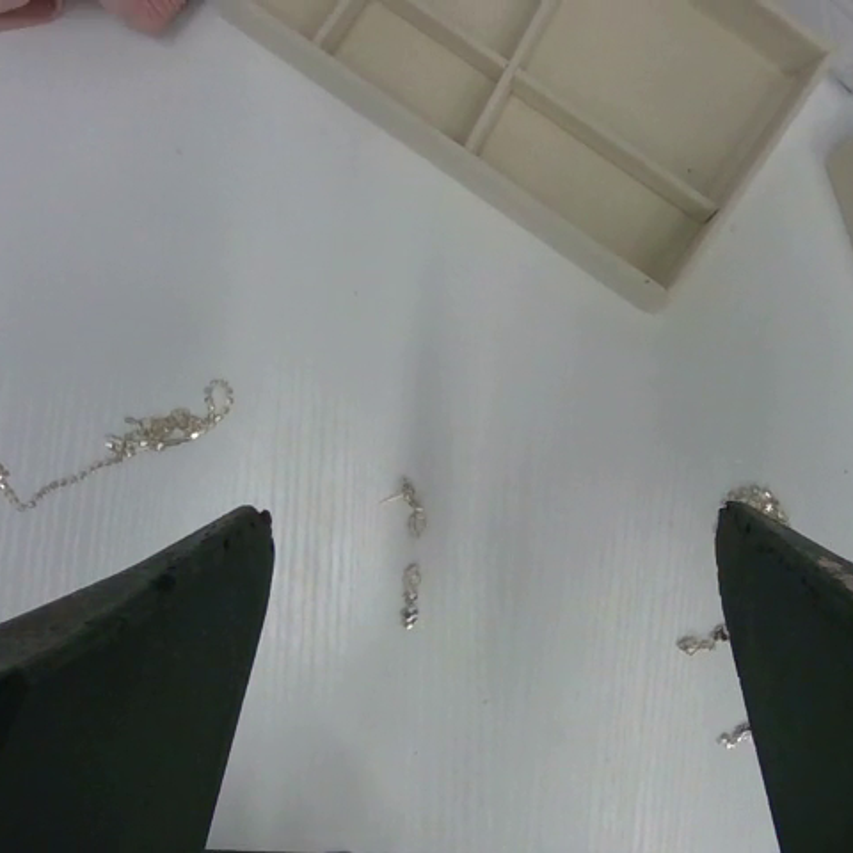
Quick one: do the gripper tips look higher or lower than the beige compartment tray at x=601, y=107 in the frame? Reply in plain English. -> The gripper tips are lower in the frame.
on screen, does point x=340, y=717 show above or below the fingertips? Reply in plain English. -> Point x=340, y=717 appears below the fingertips in the image.
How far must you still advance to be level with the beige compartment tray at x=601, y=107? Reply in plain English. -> Ignoring sideways offset, the beige compartment tray at x=601, y=107 is ahead of the fingertips along the gripper's pointing direction by 24.2cm.
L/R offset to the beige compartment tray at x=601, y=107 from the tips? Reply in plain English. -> The arm's lateral step to align the jaws with the beige compartment tray at x=601, y=107 is 4.8cm to the right.
